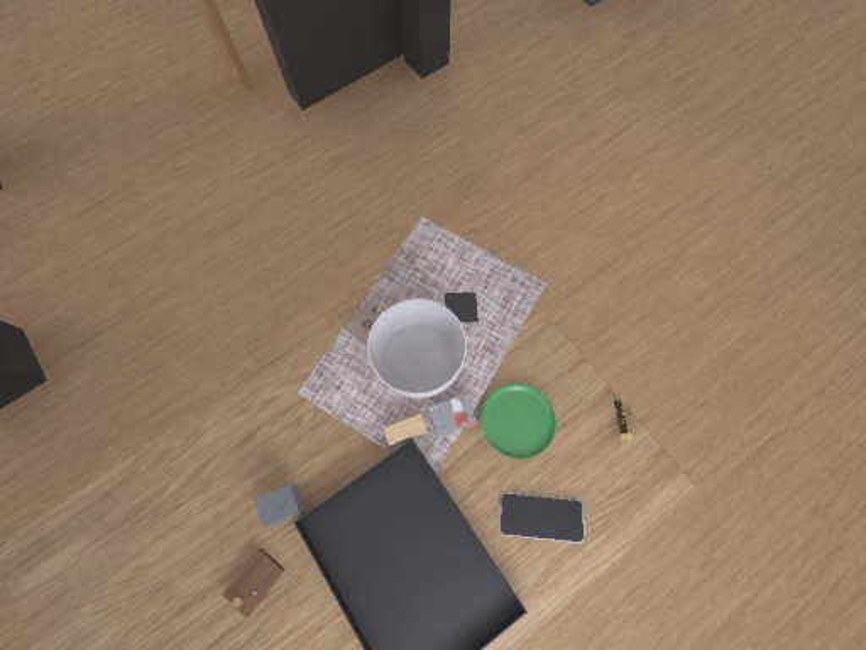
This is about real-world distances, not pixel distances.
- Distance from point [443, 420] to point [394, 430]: 9.0 centimetres
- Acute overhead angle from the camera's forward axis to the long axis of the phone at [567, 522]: 83 degrees
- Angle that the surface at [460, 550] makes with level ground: 0 degrees
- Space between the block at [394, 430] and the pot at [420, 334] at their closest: 2.8 centimetres
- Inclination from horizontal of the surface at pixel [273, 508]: 0 degrees
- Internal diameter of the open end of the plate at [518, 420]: 13.5 centimetres
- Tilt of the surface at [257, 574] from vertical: 90 degrees
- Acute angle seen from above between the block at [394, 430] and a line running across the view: 20 degrees
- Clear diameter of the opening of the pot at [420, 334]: 16.9 centimetres
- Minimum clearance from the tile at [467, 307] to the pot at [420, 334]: 1.8 centimetres
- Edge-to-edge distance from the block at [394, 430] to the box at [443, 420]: 1.5 centimetres
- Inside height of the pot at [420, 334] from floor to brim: 9.7 centimetres
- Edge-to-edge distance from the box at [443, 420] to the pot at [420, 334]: 1.6 centimetres
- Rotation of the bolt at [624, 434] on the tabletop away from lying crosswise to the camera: 85 degrees
